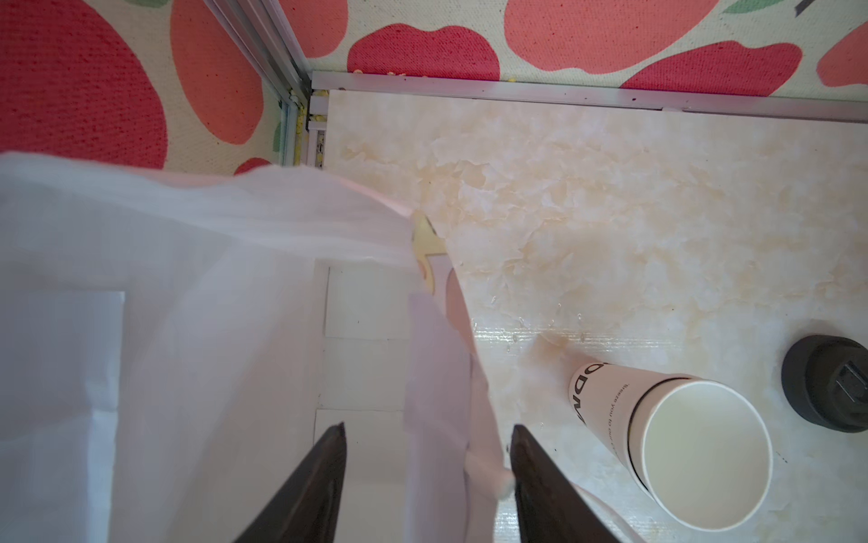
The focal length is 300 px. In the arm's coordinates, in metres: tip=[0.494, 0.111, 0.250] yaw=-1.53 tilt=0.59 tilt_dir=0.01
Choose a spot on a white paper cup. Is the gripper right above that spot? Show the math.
White paper cup: pixel (700, 444)
Going straight down, the gripper lands at: (424, 344)
Error right in the image ≈ 0.213 m
Error up in the image ≈ -0.063 m
Image right, in the arm's axes = (cos(yaw), sin(yaw)) = (cos(-1.53), sin(-1.53)) = (0.041, -0.999)
Image up, in the arm's axes = (-sin(yaw), cos(yaw)) = (0.999, 0.041)
Move = error right × image right + error up × image up = 0.213 × (0.041, -0.999) + (-0.063) × (0.999, 0.041) = (-0.054, -0.215) m
Target = tip + move = (0.494, 0.111) + (-0.054, -0.215) = (0.440, -0.104) m
Length of the move = √((-0.054)² + (-0.215)²) = 0.222 m
Lined up (within 0.02 m)? 0.222 ≥ 0.02, so no
